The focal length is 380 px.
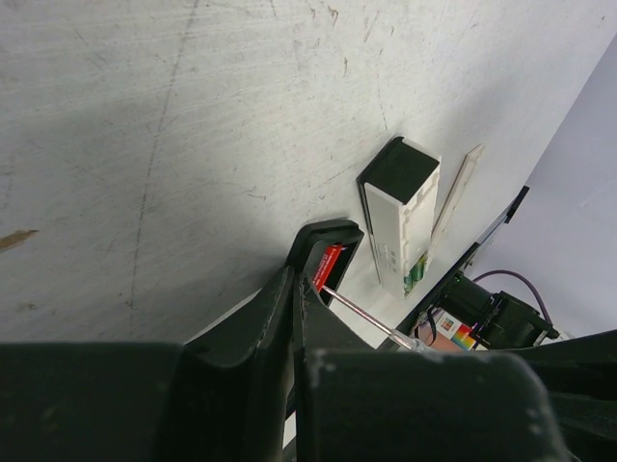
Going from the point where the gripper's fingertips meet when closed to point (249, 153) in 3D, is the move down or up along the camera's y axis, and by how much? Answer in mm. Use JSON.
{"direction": "up", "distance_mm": 39}

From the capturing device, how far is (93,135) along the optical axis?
6.8 cm

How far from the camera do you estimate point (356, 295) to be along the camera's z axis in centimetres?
25.5

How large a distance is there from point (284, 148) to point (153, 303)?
0.058 metres

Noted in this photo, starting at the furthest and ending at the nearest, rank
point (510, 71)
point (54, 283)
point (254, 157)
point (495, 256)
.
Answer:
point (495, 256)
point (510, 71)
point (254, 157)
point (54, 283)

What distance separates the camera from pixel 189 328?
12.6 cm

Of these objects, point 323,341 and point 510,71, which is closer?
point 323,341

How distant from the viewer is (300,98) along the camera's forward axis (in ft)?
0.344

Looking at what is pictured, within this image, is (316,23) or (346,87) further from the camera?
(346,87)

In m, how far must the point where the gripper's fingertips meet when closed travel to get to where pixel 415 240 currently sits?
0.075

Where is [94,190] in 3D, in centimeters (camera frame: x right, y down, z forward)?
(-4.2, -0.9, 7.4)

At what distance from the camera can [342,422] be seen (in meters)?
0.030

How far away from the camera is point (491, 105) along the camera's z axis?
0.250 m

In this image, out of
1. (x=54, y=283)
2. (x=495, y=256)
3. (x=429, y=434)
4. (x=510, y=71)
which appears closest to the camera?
(x=429, y=434)

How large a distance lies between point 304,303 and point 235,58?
64mm

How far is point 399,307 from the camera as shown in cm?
41.1

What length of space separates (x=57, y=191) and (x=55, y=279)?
0.83 inches

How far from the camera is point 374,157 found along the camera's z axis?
160 millimetres

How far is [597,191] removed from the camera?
2.130 feet

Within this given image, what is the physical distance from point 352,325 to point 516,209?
610 millimetres

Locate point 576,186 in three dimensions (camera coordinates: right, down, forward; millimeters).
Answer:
(481, -88, 669)

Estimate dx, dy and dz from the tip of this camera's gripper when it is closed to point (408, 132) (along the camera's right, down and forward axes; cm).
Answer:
(5.1, -6.4, 2.2)

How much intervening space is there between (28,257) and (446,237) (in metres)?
0.374

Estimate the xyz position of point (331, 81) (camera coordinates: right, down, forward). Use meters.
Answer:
(0.007, -0.045, 0.111)

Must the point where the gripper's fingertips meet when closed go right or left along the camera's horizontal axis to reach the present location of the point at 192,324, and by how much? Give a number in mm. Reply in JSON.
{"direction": "left", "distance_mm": 33}

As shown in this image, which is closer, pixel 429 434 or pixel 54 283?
pixel 429 434

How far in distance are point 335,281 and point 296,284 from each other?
0.155ft
